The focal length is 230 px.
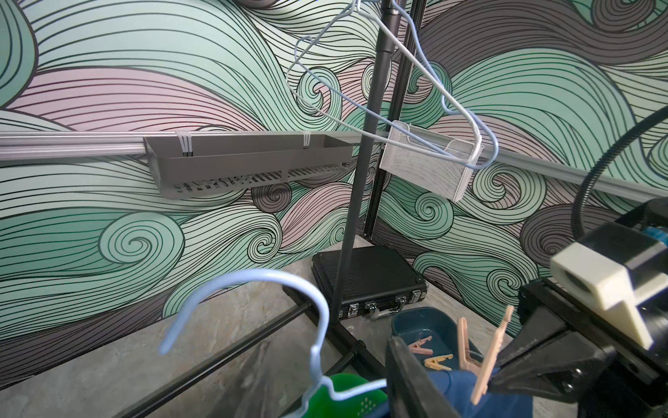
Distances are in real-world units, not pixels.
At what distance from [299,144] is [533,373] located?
1.804ft

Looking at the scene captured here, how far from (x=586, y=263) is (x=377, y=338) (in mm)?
497

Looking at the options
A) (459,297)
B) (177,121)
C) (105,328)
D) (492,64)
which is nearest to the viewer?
(177,121)

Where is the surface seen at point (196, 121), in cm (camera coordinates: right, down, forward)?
(-26.5, -17.2, 46.6)

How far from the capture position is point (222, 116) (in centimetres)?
49.8

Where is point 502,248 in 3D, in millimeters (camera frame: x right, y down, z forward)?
(517, 99, 700)

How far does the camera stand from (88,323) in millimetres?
475

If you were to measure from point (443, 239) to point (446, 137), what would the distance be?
337 mm

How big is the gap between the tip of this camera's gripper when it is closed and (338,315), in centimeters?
49.0

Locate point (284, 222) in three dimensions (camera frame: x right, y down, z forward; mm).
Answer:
(-141, 27, 730)

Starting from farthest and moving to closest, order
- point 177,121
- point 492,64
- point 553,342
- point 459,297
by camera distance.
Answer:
point 459,297 > point 492,64 > point 177,121 > point 553,342

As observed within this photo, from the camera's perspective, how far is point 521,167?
1.998 ft

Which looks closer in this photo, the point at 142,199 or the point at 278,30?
the point at 142,199

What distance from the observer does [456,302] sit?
2.387 ft

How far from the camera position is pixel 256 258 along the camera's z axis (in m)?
0.707

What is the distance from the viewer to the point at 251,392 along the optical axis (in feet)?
0.214

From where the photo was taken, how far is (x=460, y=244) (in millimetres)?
789

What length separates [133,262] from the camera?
19.33 inches

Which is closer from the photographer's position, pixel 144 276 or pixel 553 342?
pixel 553 342

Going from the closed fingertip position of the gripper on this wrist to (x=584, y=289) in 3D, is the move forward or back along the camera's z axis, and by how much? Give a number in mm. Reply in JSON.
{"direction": "forward", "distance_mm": 74}

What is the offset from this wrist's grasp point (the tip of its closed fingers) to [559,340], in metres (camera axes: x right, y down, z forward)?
(0.191, 0.048, 0.098)

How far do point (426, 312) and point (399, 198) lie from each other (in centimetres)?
44.0

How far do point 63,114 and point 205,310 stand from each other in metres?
0.442

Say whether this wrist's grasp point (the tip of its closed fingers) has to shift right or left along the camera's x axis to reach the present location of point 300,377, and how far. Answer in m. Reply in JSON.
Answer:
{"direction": "left", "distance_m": 0.060}

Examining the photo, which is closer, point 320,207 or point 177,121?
point 177,121

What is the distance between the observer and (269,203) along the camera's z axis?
667 mm

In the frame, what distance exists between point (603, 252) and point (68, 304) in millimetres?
755
